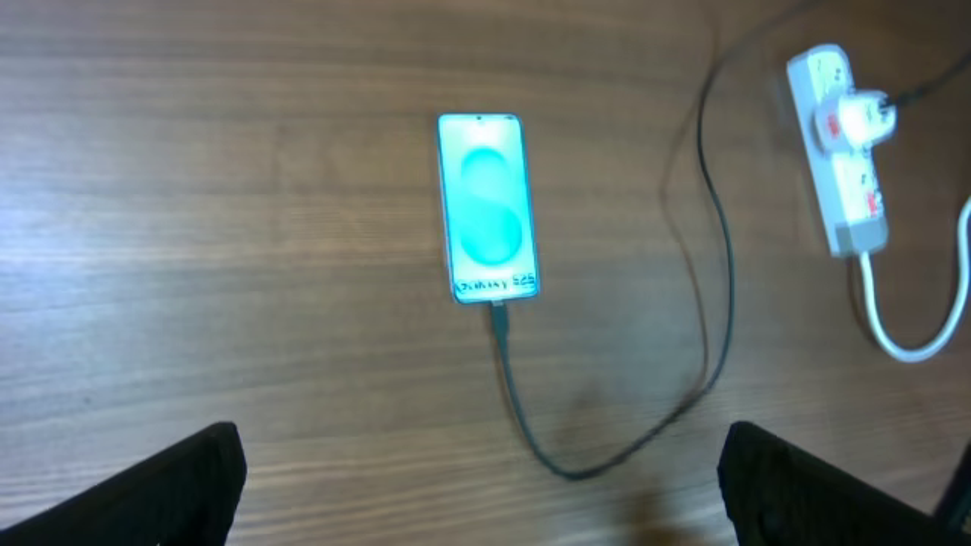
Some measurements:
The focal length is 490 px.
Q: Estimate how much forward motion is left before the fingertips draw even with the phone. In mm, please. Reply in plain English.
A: Close to 297 millimeters.
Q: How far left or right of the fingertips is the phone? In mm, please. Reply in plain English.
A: Just about 1 millimeter to the right.
